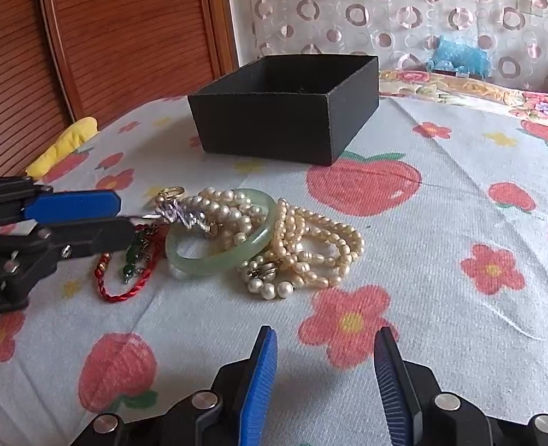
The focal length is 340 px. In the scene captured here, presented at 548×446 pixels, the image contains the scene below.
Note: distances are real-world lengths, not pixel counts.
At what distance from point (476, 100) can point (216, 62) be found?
42.70 inches

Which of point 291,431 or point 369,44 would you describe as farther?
point 369,44

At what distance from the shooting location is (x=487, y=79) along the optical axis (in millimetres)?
1549

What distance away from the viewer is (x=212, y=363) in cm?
14.0

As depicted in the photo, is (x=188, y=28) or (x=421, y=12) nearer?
(x=188, y=28)

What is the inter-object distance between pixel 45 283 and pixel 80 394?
110 millimetres

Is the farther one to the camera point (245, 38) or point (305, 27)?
point (245, 38)

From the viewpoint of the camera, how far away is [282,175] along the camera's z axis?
247 millimetres

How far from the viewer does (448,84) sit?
1.140 meters

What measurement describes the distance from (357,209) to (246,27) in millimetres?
2407

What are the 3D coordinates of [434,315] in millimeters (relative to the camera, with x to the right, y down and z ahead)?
(72, 41, 136)

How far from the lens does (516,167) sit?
0.212m

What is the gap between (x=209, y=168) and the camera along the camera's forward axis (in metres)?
0.279

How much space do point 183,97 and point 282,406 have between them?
47.3 centimetres

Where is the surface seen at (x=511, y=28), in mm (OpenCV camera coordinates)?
(1297, -1189, 1352)

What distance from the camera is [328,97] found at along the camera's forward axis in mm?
210

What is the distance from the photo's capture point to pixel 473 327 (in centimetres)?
12.5
